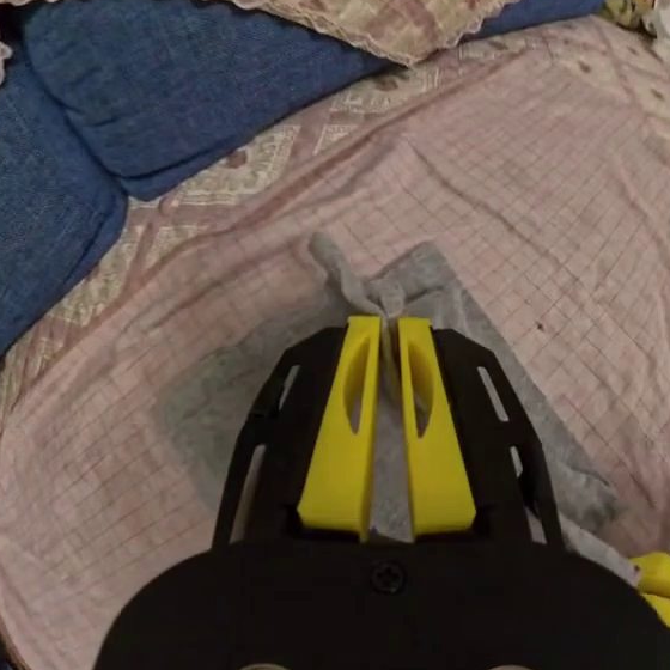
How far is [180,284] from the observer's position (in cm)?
33.0

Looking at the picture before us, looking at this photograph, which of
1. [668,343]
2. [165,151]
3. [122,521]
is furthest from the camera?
[165,151]

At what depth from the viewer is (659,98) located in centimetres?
32.8

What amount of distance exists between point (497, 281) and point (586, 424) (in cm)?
15.4

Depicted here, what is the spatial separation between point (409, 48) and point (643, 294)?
16.62 inches

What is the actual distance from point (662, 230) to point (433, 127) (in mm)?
311

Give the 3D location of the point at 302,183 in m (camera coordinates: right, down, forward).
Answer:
(-0.040, -0.162, 0.344)

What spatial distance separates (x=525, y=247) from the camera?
0.941 feet

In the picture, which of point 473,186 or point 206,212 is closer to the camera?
point 473,186

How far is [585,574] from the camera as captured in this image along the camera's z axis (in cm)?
4.0

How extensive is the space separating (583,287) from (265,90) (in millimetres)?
408

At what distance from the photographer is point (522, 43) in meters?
0.39

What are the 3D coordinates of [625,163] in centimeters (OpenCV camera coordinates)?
(36.9, -22.6, 29.2)

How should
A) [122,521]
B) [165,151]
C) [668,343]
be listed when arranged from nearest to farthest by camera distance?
[668,343], [122,521], [165,151]

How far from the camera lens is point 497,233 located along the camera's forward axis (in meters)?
0.30

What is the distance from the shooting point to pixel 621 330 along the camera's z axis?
244 millimetres

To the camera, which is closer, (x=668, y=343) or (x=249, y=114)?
(x=668, y=343)

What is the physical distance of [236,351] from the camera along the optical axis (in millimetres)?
299

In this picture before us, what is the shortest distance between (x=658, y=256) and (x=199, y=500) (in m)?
0.53

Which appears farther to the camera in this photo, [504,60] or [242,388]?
[504,60]

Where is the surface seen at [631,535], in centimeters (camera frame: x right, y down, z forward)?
(25.1, 18.6, 18.9)

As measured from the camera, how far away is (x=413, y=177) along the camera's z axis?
12.92 inches

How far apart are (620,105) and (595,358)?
0.45 m
